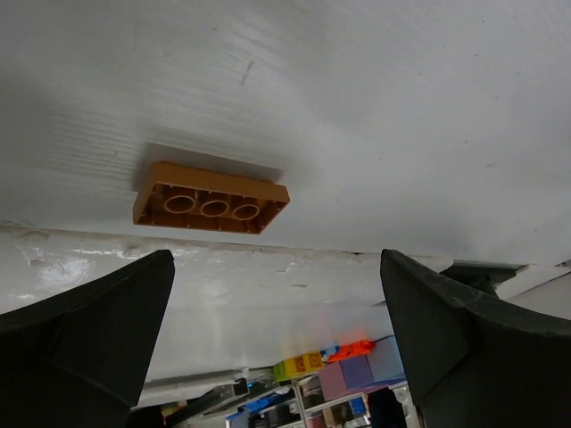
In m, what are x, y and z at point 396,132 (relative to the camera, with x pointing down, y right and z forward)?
(-0.040, 0.051, 0.163)

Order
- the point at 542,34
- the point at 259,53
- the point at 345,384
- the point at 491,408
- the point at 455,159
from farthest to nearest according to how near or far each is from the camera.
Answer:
1. the point at 345,384
2. the point at 455,159
3. the point at 542,34
4. the point at 259,53
5. the point at 491,408

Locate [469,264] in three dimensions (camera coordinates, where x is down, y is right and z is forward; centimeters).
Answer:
(5.3, 21.4, 40.8)

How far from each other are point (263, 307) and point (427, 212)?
17.6cm

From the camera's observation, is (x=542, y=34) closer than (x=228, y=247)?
Yes

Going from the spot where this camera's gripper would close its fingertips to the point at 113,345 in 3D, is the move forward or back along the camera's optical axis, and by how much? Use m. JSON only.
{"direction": "back", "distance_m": 0.048}

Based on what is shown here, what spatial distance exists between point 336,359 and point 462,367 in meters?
0.710

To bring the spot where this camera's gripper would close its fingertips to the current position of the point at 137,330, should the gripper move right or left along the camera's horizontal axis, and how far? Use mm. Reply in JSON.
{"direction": "left", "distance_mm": 45}

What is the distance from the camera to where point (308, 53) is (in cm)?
11.5

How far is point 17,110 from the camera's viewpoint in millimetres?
106

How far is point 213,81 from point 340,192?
10.2 cm

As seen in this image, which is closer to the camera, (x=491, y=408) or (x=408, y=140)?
(x=491, y=408)

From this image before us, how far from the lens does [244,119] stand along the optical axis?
13.3 centimetres

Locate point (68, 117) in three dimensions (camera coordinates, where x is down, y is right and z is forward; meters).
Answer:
(-0.033, -0.072, 0.112)

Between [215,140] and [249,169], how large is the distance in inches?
0.98

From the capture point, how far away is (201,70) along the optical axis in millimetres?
111

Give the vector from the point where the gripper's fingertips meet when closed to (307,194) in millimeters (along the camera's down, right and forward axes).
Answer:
(-29, 16, 40)

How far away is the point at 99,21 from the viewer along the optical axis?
9.1 cm

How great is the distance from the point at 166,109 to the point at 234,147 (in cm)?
3.3

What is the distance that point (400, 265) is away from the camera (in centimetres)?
12.5

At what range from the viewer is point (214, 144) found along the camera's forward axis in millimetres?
139

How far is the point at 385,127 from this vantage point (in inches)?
6.22

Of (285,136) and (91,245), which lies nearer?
(285,136)

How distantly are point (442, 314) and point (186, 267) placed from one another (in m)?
0.170

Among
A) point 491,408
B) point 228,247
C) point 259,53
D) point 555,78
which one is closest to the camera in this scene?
point 491,408

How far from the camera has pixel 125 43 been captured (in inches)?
3.83

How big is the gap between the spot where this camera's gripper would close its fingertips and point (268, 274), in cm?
12.2
